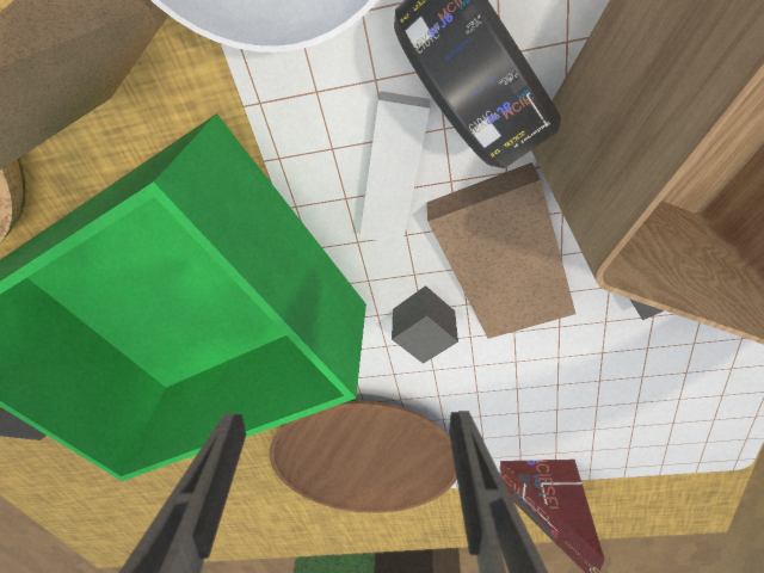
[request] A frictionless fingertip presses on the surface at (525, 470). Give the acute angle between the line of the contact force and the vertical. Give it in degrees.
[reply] approx. 90 deg
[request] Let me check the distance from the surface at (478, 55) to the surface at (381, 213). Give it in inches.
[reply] approx. 5.1 inches
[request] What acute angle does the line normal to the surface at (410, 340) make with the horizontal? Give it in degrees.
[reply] approx. 90 deg
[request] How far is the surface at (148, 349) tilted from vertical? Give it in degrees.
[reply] approx. 90 deg
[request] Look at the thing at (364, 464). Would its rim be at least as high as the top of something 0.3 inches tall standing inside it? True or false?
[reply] true
